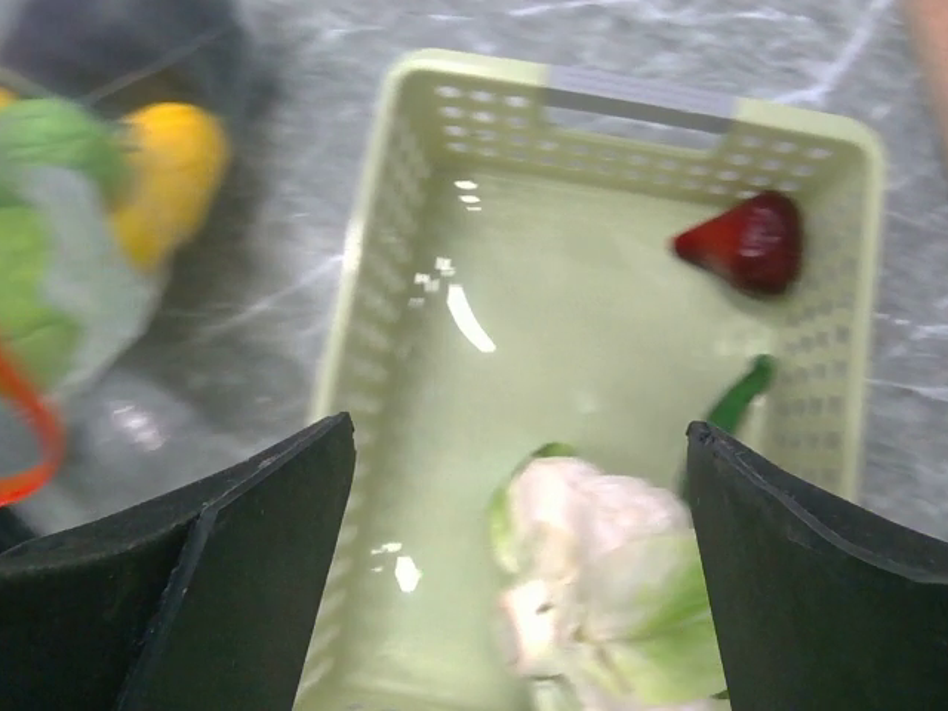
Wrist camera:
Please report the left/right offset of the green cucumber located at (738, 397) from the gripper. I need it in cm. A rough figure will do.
right: 10
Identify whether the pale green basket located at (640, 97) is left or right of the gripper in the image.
right
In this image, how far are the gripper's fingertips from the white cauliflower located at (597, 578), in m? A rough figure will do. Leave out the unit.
0.10
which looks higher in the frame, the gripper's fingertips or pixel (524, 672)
the gripper's fingertips
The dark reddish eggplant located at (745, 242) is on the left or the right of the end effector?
right
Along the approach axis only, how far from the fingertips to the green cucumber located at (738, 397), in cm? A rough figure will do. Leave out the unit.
11
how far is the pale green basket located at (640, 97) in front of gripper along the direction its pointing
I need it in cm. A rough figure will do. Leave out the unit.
17
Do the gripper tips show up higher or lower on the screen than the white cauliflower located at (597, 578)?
higher
